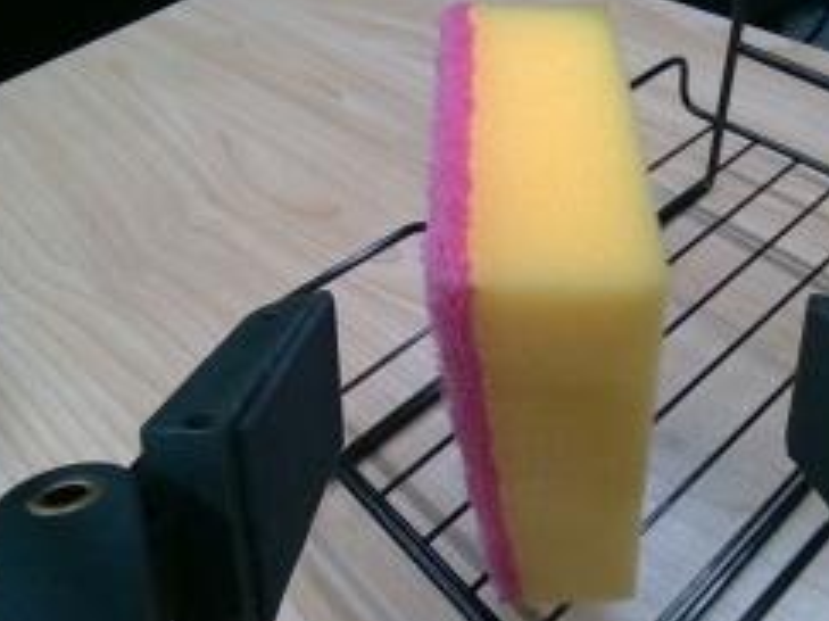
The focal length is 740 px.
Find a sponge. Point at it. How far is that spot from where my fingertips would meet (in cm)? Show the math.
Where the fingertips would meet: pixel (565, 363), depth: about 11.2 cm
Sponge: pixel (547, 267), depth: about 8.7 cm
Ahead = object depth - fingertip depth = 8.7 - 11.2 = -2.5 cm
Right of the fingertips: about -0.4 cm
Down from the fingertips: about -1.3 cm
Straight-line distance = sqrt(ahead^2 + right^2 + down^2) = sqrt((-2.5)^2 + (-0.4)^2 + (-1.3)^2) = 2.8 cm
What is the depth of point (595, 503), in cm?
12.6
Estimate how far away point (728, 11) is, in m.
1.397
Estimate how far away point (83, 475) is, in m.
0.067
